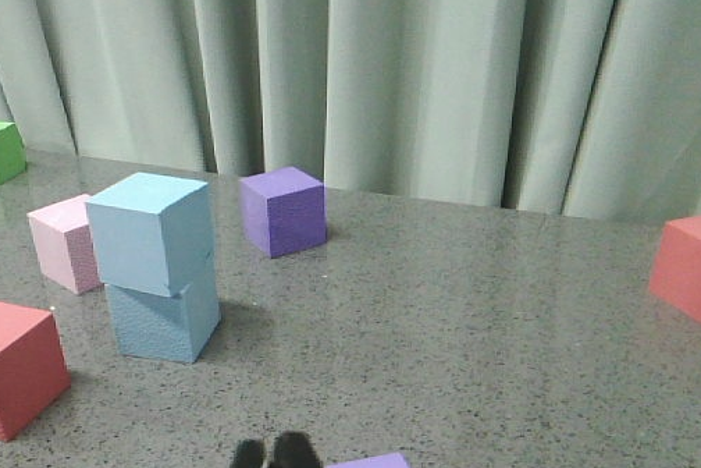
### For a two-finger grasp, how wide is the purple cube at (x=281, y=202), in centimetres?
I'd estimate 7.8cm.

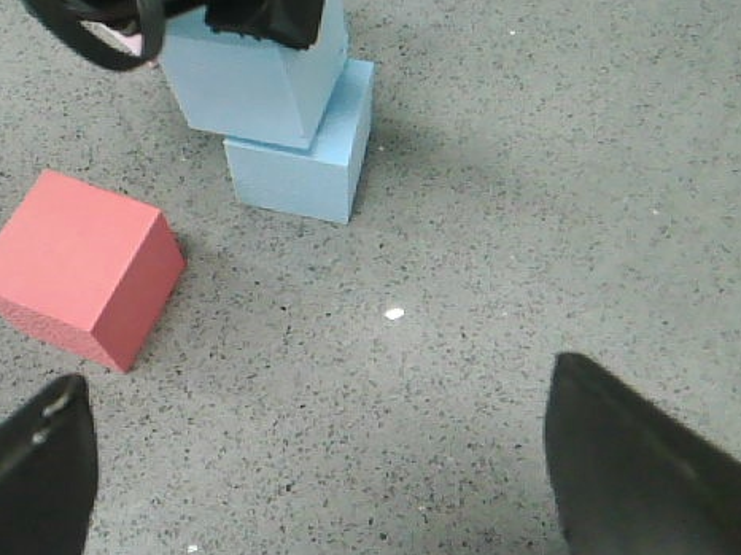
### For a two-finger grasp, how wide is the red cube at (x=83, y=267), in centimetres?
I'd estimate 8.1cm.

